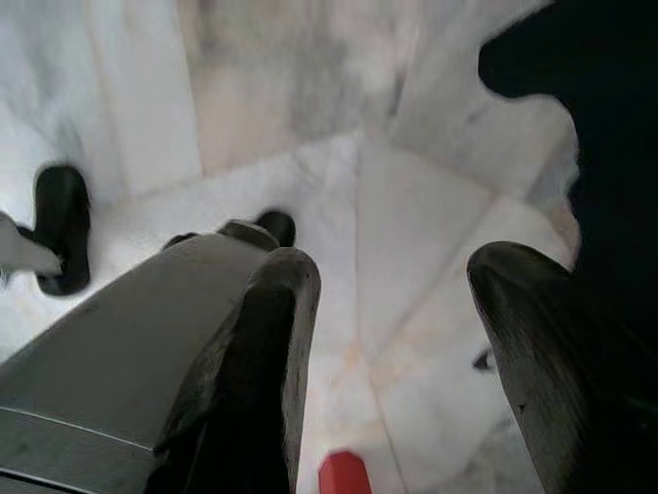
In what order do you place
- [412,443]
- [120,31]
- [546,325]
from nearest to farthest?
[546,325] → [120,31] → [412,443]

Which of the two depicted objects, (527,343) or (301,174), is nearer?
(527,343)

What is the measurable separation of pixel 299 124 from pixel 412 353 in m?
0.409

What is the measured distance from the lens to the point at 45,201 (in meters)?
0.584

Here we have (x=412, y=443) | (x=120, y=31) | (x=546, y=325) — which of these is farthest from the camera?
(x=412, y=443)

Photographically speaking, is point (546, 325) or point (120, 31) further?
point (120, 31)

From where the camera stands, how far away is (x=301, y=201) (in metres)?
0.623

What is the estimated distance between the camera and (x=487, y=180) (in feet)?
2.074

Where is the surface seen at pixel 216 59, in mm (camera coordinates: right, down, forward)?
(-151, -247, 564)

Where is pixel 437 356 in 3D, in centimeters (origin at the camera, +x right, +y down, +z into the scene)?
(18.2, 19.0, 70.1)

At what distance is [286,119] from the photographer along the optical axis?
0.591m

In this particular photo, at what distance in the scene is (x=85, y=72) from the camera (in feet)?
1.839

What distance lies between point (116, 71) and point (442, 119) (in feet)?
1.491

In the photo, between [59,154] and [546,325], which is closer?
[546,325]

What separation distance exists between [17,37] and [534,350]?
2.319 feet

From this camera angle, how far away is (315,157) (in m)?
0.607

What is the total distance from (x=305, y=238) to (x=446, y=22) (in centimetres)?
36.0

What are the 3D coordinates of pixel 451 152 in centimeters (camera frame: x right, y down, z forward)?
(18.2, -13.3, 61.8)

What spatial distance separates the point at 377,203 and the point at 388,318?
189mm

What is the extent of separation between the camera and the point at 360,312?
0.675 metres

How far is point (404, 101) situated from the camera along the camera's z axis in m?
0.595

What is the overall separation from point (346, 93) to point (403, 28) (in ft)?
0.373

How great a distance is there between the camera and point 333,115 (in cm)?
59.4
